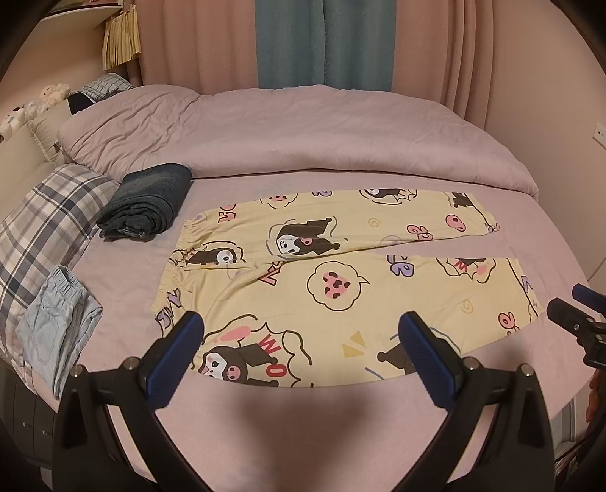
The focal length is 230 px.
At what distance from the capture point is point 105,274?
38.9cm

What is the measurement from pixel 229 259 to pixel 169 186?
26.5 cm

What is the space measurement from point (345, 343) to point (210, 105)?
3.854 feet

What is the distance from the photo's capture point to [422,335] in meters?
0.089

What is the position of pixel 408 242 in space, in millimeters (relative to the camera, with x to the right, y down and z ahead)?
(202, -10, 424)

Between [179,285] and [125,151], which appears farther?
[125,151]

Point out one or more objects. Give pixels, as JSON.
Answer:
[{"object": "plaid pillow", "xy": [42, 223]}]

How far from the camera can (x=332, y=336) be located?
30.4 centimetres

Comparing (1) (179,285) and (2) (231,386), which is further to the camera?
(1) (179,285)

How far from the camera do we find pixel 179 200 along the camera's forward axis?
0.519 metres

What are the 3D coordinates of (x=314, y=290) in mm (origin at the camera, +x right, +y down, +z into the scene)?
(16, 66, 357)

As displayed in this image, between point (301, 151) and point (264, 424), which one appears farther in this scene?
point (301, 151)

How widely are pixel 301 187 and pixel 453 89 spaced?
1.347 meters

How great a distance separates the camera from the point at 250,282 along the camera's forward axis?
36.9cm

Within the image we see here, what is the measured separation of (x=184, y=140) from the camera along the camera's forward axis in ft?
2.248

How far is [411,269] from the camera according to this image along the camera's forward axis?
376mm

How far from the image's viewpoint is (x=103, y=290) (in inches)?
14.18

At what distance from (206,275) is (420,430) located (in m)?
0.403
